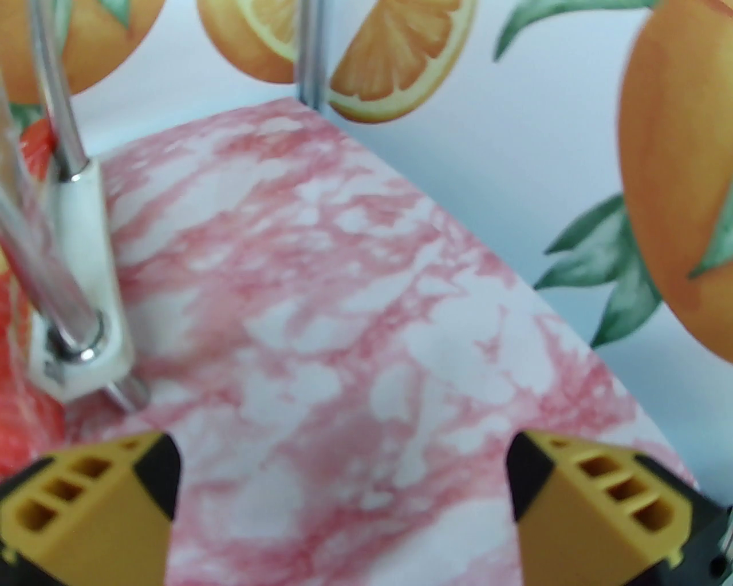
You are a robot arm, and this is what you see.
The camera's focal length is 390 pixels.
Operator: Out of the point at [276, 475] and the point at [320, 35], which one is the farther away?
Robot: point at [320, 35]
Operator: Find which of the point at [630, 242] and the point at [603, 84] lies farther from the camera.
Robot: point at [630, 242]
Operator: I need to know which is nearer the camera, the point at [102, 521] or the point at [354, 509].
Robot: point at [102, 521]
Operator: I need to know: is the point at [219, 380] over 10 centimetres from the camera?
Robot: Yes
Operator: Now find how far the point at [320, 35] is from the point at [354, 509]. (Unit: cm) Digits only.
Robot: 49.3
Operator: How far is the point at [603, 84] located from the point at [102, 521] (cm)? Digits only.
Robot: 32.2
Operator: Calculate the distance from the point at [630, 242] to the point at [276, 475]. (Unit: cm) Digits only.
Robot: 27.8
